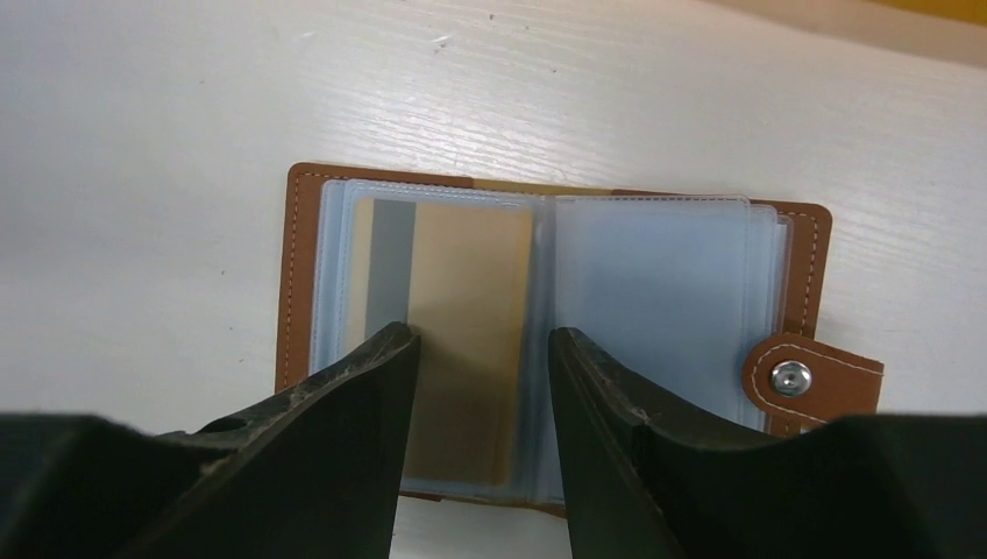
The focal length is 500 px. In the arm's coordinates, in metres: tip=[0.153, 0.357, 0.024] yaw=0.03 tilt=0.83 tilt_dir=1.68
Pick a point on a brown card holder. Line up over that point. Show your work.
Brown card holder: at (844, 390)
Where the gripper would land: (482, 336)
Error right in the image ≈ 0.106 m
Error up in the image ≈ -0.012 m
Image right, in the arm's axes = (cos(yaw), sin(yaw)) = (cos(0.03), sin(0.03)) = (1.000, 0.030)
Image up, in the arm's axes = (-sin(yaw), cos(yaw)) = (-0.030, 1.000)
Move = error right × image right + error up × image up = 0.106 × (1.000, 0.030) + (-0.012) × (-0.030, 1.000) = (0.106, -0.009) m
Target = tip + move = (0.153, 0.357) + (0.106, -0.009) = (0.259, 0.348) m
Distance to move = √(0.106² + (-0.009)²) = 0.106 m
Already lined up (within 0.02 m)? 0.106 ≥ 0.02, so no
